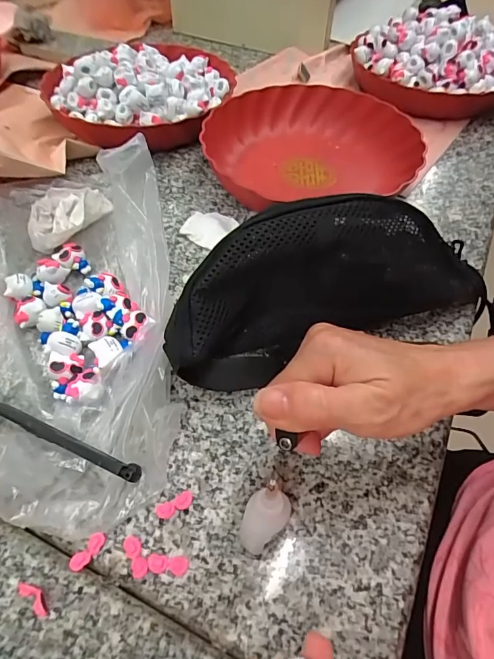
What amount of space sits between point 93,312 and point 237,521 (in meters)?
0.20

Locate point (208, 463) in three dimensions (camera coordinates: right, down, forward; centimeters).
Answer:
(-2.7, 9.5, 30.4)

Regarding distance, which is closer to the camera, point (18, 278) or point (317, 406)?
point (317, 406)

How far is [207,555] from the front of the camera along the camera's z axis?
26.8cm

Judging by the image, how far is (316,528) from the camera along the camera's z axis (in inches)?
10.96

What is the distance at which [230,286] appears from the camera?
0.950 ft

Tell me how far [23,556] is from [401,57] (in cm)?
70.0

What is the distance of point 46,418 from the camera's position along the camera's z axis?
1.030ft

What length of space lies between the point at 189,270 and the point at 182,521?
233 millimetres

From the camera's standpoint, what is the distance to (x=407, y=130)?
49.7cm

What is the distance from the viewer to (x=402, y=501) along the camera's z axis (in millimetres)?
289

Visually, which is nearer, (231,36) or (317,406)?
(317,406)

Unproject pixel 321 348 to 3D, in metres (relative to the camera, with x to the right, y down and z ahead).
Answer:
(0.037, 0.010, 0.213)

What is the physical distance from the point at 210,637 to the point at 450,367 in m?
0.20

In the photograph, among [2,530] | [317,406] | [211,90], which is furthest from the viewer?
[211,90]

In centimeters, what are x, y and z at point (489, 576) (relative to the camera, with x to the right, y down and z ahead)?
(17.7, 18.0, 31.1)

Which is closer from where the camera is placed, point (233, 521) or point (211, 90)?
point (233, 521)

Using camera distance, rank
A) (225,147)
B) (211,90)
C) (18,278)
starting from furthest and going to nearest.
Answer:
(211,90), (225,147), (18,278)

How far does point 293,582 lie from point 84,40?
2.860 feet

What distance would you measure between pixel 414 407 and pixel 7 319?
0.32 metres

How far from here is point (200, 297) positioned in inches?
11.19

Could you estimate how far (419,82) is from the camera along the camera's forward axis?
22.57 inches

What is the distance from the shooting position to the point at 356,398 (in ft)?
0.65
